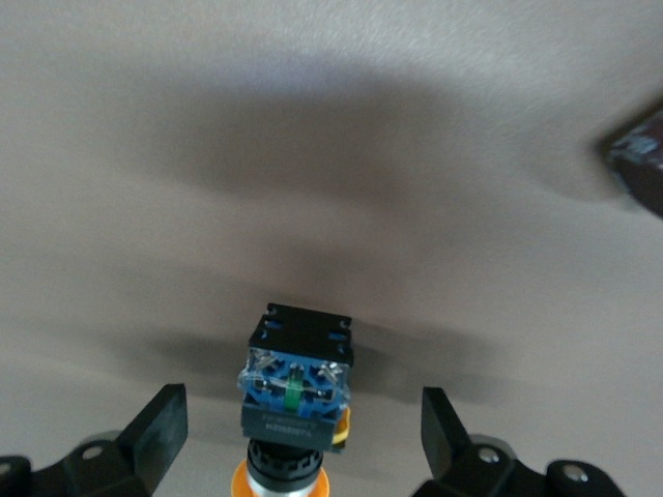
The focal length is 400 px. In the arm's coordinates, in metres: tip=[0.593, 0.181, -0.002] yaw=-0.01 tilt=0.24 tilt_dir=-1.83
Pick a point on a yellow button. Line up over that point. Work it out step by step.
Yellow button: pixel (295, 398)
Where the gripper would land: (307, 395)
Gap right in the image ≈ -0.001 m
Gap up in the image ≈ 0.020 m
Image right, in the arm's axes = (cos(yaw), sin(yaw)) = (cos(-0.01), sin(-0.01)) = (1.000, -0.010)
Image up, in the arm's axes = (-sin(yaw), cos(yaw)) = (0.010, 1.000)
Move = gap right · image right + gap up · image up = -0.001 · (1.000, -0.010) + 0.020 · (0.010, 1.000) = (-0.001, 0.020) m
New position = tip + move = (0.593, 0.181) + (-0.001, 0.020) = (0.592, 0.201) m
Distance to move = √((-0.001)² + 0.020²) = 0.02002 m
Already lined up (within 0.02 m)? 0.02002 ≥ 0.02, so no
